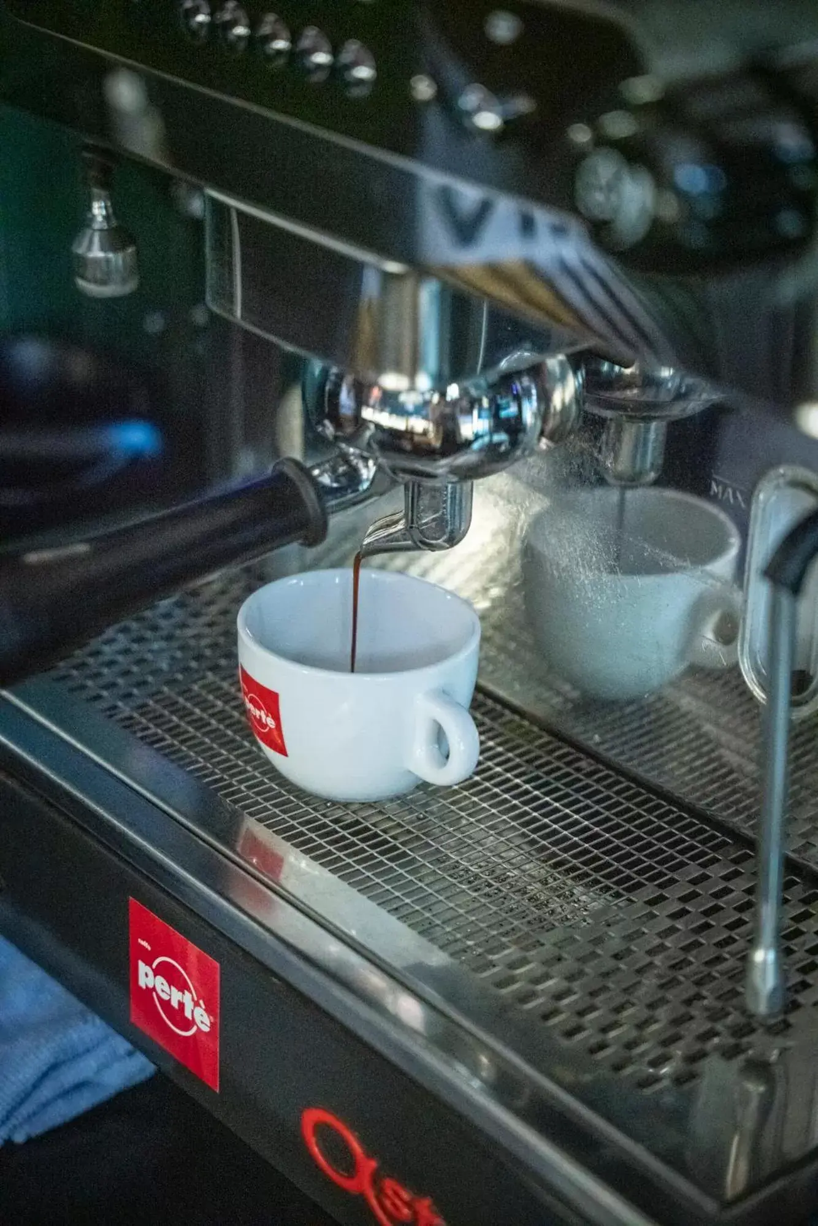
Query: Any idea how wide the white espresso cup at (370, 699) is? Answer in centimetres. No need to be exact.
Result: Approximately 9 centimeters.
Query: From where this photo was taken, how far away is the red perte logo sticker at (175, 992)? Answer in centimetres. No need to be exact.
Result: Approximately 82 centimeters.
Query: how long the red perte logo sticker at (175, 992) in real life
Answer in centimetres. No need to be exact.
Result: Approximately 7 centimeters.
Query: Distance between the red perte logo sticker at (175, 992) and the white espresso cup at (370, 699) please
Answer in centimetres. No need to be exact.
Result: Approximately 12 centimeters.
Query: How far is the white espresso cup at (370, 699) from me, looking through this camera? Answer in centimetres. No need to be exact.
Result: Approximately 82 centimeters.
